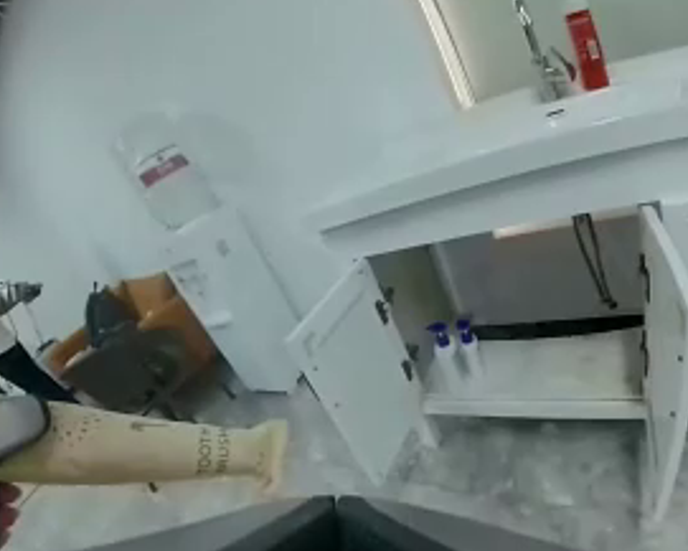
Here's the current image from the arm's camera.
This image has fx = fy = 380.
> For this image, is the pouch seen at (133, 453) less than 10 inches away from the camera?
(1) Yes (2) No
1
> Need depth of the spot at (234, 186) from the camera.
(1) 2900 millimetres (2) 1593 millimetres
2
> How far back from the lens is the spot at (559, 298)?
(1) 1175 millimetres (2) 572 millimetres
1
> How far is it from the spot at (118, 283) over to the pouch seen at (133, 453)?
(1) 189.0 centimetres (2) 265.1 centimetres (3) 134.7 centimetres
2
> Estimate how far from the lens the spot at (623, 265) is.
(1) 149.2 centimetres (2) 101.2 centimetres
2
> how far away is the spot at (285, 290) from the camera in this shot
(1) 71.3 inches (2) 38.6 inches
1
